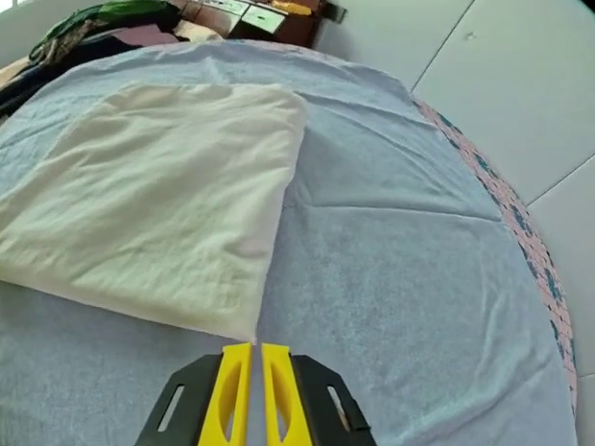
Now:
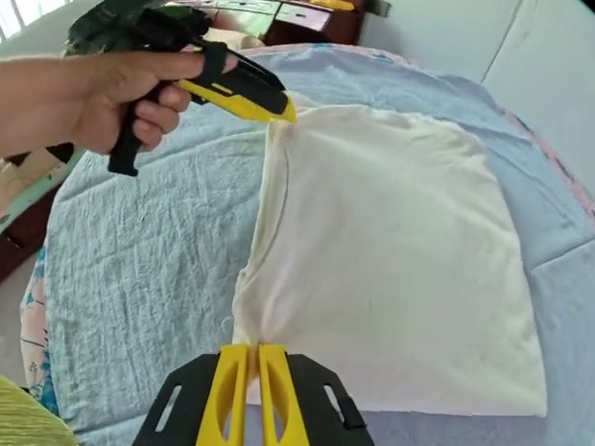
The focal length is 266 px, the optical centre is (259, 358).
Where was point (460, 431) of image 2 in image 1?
[120, 330]
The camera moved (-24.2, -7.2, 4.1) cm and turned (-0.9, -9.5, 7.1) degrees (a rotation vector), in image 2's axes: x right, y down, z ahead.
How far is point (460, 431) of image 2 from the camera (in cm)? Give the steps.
Same point in image 1: (120, 330)
Lens distortion: too large to triangulate
Depth ≈ 17.4 cm
